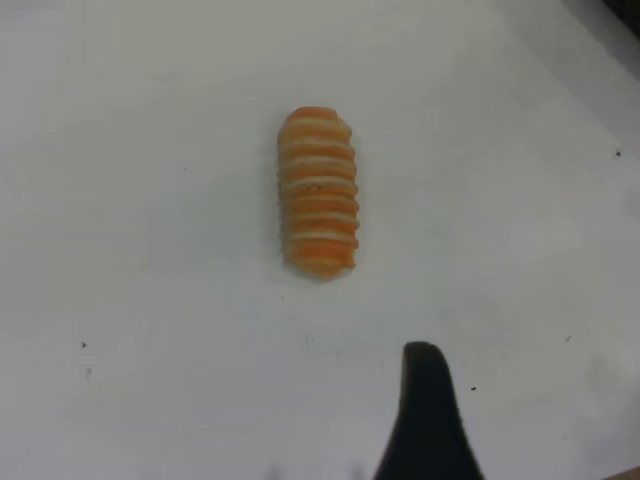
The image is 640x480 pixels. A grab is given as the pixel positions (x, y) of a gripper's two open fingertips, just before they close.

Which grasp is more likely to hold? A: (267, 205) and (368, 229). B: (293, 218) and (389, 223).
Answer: A

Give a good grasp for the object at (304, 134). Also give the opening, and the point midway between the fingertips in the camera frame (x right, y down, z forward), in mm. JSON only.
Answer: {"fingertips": [[267, 195], [369, 191]], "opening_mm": 85, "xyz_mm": [-7, -45, 512]}

